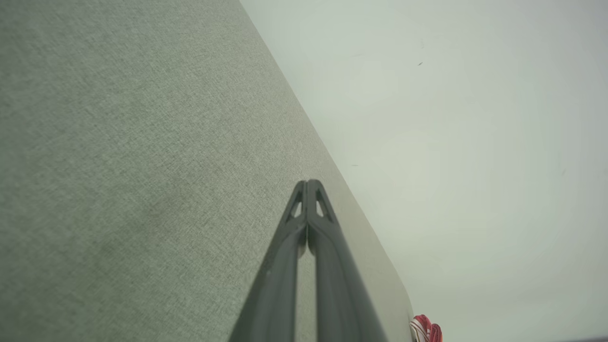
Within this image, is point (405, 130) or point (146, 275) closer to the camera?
point (146, 275)

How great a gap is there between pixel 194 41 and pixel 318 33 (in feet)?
1.171

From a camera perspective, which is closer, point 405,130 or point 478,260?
point 405,130

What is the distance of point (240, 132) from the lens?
0.846 feet

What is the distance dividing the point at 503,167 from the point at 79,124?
825mm

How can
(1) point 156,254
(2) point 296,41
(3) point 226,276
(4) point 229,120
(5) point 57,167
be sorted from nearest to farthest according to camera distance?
(5) point 57,167
(1) point 156,254
(3) point 226,276
(4) point 229,120
(2) point 296,41

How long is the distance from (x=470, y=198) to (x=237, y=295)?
2.379 ft

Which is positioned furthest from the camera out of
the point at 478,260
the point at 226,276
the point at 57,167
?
the point at 478,260

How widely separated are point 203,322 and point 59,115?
0.159m

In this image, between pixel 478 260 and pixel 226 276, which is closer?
pixel 226 276

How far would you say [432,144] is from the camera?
608mm

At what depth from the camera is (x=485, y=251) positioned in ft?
2.435

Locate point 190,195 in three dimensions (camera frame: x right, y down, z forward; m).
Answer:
(-0.089, 0.011, 0.180)

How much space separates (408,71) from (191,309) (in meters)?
0.604

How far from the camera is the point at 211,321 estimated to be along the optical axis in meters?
0.162

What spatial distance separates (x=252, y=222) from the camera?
22.6 centimetres

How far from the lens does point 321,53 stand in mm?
537

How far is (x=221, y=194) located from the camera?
0.672 ft

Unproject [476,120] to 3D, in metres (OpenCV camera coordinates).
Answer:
(0.425, -0.152, 0.556)

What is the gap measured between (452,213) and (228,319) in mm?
737

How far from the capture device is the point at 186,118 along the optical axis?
202 millimetres

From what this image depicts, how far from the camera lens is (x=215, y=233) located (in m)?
0.188

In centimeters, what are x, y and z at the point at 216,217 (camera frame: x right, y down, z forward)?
(-7.3, 3.0, 19.4)
